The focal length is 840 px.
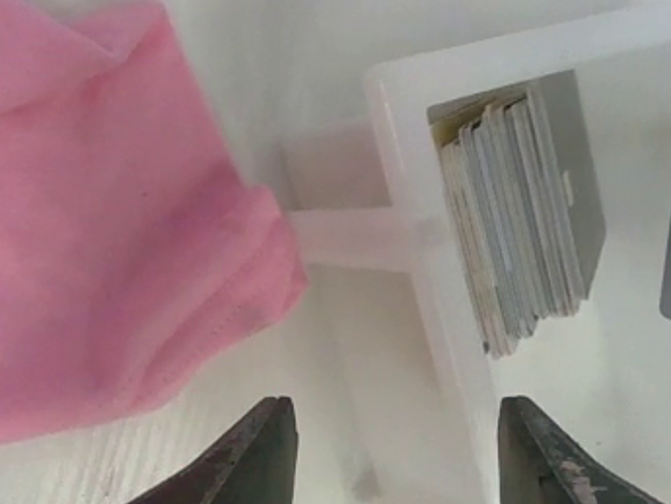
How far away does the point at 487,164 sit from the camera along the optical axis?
19.8cm

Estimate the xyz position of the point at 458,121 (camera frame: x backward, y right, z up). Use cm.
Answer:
(-20.2, 3.0, 3.1)

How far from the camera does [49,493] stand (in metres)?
0.215

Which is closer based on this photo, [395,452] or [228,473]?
[228,473]

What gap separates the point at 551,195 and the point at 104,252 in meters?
0.113

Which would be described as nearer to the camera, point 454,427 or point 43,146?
point 454,427

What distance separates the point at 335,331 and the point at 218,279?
1.62 inches

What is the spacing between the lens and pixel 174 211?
22.5 centimetres

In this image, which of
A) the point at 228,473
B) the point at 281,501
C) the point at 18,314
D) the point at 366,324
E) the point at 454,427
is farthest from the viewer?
the point at 366,324

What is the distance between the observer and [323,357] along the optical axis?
24.9cm

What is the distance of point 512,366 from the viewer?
0.277m

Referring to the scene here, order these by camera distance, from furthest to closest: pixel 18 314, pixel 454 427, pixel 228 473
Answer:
pixel 18 314 > pixel 454 427 > pixel 228 473

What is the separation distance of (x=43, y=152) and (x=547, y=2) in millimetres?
169

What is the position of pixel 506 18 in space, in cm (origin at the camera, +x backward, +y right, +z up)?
(-27.5, 5.6, 7.6)

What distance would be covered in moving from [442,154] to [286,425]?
3.38 inches

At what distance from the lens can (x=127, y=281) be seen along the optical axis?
219 millimetres

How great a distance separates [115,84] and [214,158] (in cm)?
3.1

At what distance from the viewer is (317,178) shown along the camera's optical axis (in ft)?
0.754

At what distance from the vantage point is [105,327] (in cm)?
21.4

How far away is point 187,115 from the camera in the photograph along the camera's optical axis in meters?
0.227

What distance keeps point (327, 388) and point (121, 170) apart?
0.279 feet

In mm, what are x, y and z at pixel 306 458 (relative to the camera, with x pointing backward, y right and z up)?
(-246, -8, -61)
